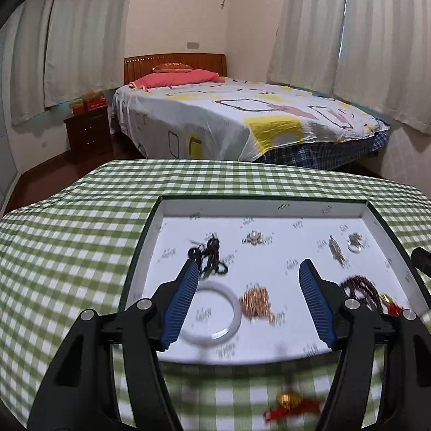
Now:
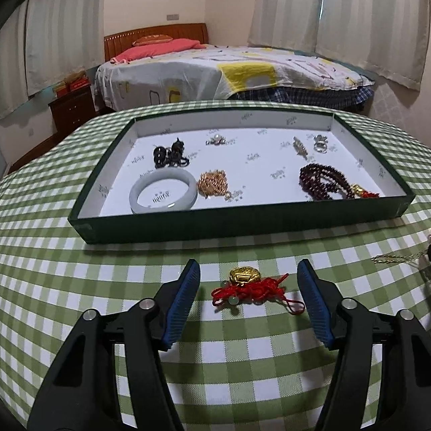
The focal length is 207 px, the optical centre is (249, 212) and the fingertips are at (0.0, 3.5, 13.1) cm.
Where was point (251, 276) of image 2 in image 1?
[294, 399]
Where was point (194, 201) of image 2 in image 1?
[239, 326]
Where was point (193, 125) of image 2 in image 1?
[226, 212]
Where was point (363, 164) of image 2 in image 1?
[391, 263]
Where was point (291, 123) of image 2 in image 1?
[325, 212]
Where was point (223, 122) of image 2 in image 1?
[258, 211]
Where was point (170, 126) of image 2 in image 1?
[201, 210]
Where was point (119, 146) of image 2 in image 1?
[148, 237]
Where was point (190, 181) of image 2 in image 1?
[233, 301]
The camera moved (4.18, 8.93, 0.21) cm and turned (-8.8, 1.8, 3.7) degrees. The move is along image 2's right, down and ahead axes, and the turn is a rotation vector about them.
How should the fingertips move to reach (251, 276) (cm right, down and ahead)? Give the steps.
Same point in image 1: (294, 399)
Lens distortion: too large to triangulate
Depth: about 13.4 cm
Right of the camera = (x - centre x) * depth / focal length = (251 - 249) * 13.4 / 207 = 0.1 cm
Down from the camera = (y - centre y) * depth / focal length = (276 - 212) * 13.4 / 207 = 4.1 cm
Offset = (right, down, depth) - fingertips = (0.1, 4.1, 13.4) - (0.0, 3.5, 13.1) = (0.1, 0.6, 0.3) cm
Would the fingertips close on that exact spot? yes
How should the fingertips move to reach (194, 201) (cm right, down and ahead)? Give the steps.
Same point in image 1: (239, 326)
Lens distortion: too large to triangulate
Depth: about 18.7 cm
Right of the camera = (x - centre x) * depth / focal length = (194 - 249) * 18.7 / 207 = -5.0 cm
Down from the camera = (y - centre y) * depth / focal length = (201 - 212) * 18.7 / 207 = -1.0 cm
Offset = (right, down, depth) - fingertips = (-5.0, -1.0, 18.7) - (0.0, 3.5, 13.1) = (-5.0, -4.5, 5.6) cm
Would the fingertips close on that exact spot? no
